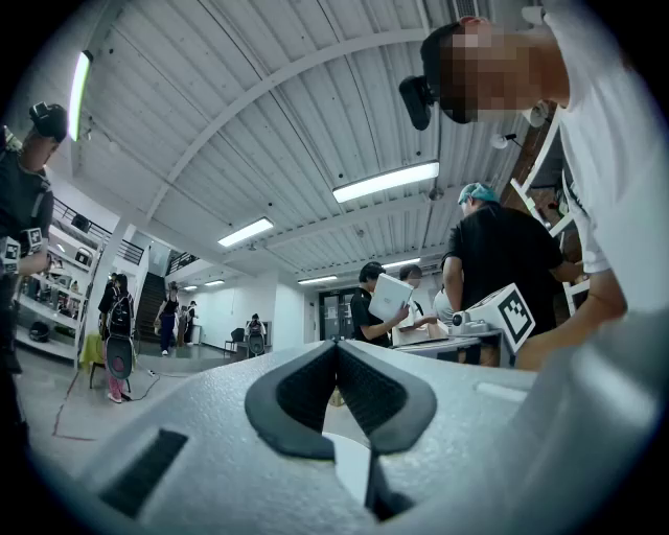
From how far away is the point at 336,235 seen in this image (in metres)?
3.24

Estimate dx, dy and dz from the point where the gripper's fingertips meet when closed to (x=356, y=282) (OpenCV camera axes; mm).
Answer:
(725, 519, 4725)

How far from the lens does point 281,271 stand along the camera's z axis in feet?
14.28

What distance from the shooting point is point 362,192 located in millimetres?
1712

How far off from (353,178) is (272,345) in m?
3.96

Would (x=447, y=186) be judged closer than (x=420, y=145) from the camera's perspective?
No

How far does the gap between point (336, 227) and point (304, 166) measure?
1.12m

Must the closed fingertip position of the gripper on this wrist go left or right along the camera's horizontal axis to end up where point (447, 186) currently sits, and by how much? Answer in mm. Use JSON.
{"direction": "right", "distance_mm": 1807}

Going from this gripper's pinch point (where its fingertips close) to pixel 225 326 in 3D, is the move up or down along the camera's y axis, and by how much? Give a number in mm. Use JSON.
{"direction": "down", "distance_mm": 1921}

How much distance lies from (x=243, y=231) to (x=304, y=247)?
62.90 inches

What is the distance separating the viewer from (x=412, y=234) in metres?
3.27

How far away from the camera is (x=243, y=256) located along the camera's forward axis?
333.7 cm

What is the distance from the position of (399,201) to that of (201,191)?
3.09 m

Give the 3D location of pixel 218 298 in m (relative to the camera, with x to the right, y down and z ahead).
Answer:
(-3.939, 1.176, 4.659)

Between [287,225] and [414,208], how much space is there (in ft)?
7.22

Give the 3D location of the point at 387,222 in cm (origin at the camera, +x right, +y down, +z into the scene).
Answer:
(103.4, -81.4, 287.5)

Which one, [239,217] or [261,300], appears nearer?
[239,217]

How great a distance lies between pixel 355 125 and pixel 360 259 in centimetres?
327.6

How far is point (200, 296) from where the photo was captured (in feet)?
16.45

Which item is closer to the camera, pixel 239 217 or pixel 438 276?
pixel 239 217

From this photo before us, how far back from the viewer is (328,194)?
221.7 centimetres

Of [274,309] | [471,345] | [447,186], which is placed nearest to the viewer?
[471,345]

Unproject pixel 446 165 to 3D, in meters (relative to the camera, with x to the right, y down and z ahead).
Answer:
(1.566, -1.367, 1.680)

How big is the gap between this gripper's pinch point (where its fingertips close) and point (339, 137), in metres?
1.98

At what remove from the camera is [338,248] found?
3700 millimetres

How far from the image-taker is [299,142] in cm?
147.4

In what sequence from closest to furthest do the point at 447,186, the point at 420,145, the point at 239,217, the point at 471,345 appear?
the point at 471,345 < the point at 420,145 < the point at 447,186 < the point at 239,217
